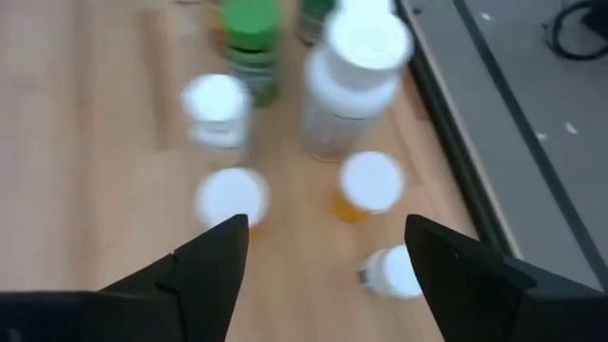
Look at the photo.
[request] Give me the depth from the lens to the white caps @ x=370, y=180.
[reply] Approx. 21.8 cm.
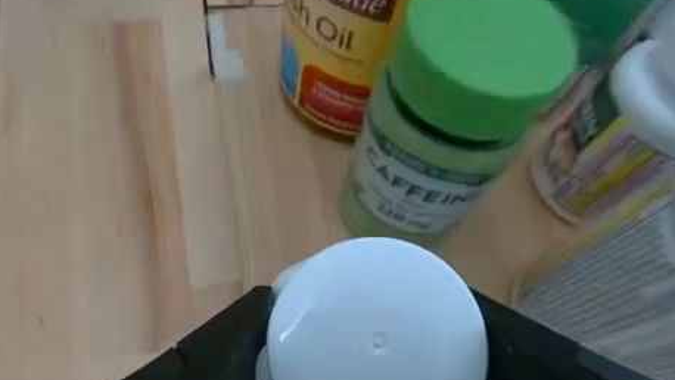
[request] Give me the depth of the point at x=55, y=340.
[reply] Approx. 20.0 cm.
